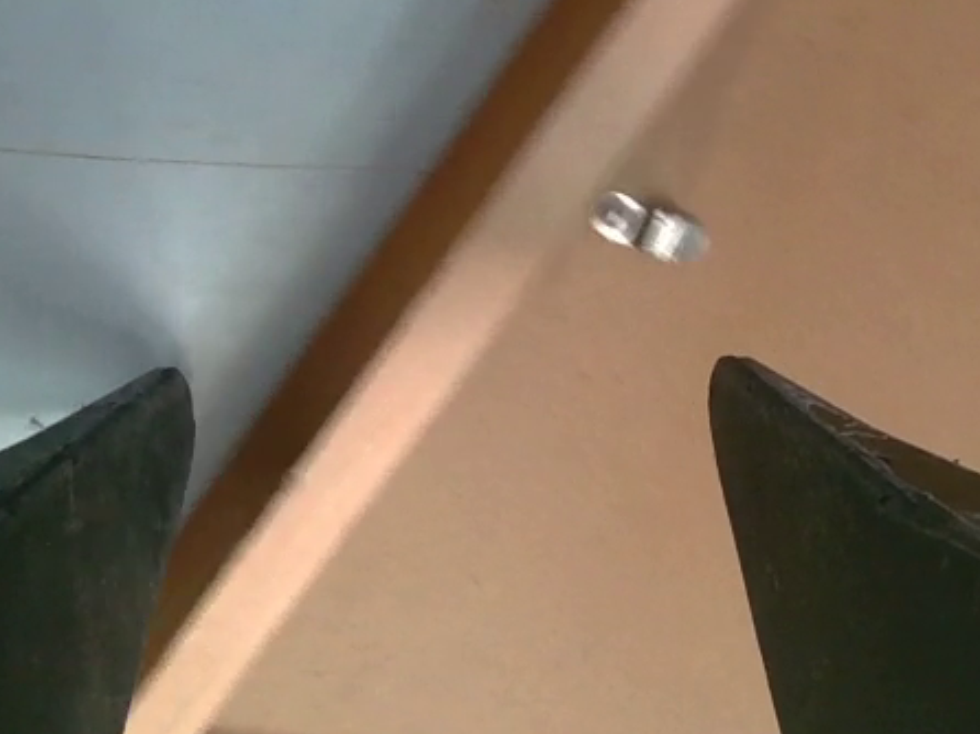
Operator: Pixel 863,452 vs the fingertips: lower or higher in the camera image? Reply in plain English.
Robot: Pixel 863,452 is lower in the camera image.
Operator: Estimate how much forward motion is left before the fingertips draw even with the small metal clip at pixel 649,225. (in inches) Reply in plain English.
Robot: Along the gripper's pointing direction, the small metal clip at pixel 649,225 lies ahead of the fingertips by 1.3 inches.
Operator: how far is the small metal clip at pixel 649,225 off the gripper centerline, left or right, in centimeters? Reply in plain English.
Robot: Measured left/right from the fingertips, the small metal clip at pixel 649,225 sits 3.7 centimeters right.
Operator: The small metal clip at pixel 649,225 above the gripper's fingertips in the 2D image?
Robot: Yes.
